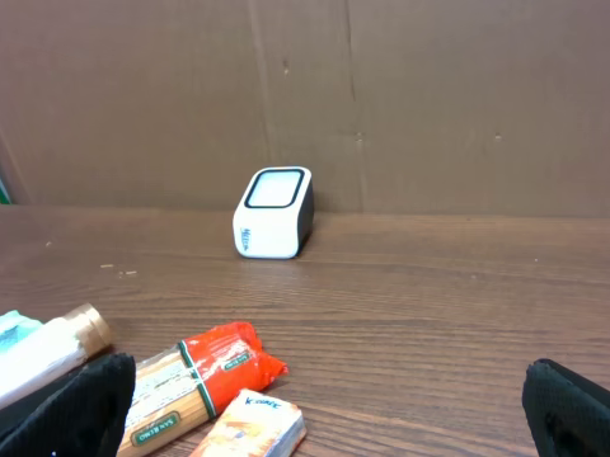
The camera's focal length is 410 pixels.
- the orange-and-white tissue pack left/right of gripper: left
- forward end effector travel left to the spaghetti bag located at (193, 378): 16.4 centimetres
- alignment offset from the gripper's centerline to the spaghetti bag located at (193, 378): left: 10.4 centimetres, then down: 16.5 centimetres
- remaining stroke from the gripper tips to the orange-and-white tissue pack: 11.8 centimetres
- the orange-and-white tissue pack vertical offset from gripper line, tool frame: down: 16.4 centimetres
